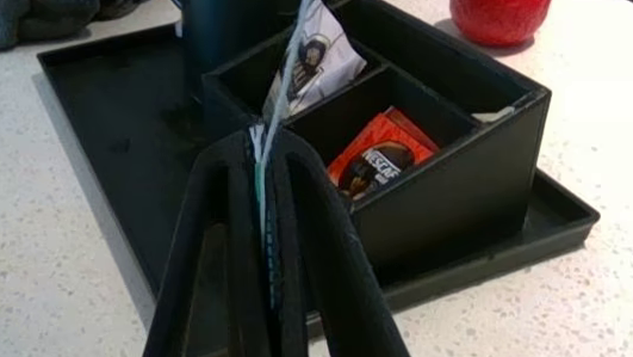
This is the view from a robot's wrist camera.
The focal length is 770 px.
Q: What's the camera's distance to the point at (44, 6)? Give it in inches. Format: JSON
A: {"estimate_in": 26.4}
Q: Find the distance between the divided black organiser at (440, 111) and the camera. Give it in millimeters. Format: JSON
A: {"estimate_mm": 427}
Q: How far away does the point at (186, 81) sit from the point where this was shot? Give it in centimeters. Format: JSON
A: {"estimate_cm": 58.9}
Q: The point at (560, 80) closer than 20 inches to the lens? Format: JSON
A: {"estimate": false}
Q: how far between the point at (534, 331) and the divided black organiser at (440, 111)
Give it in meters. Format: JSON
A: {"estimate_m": 0.121}
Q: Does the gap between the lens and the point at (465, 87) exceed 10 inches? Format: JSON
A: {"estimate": true}
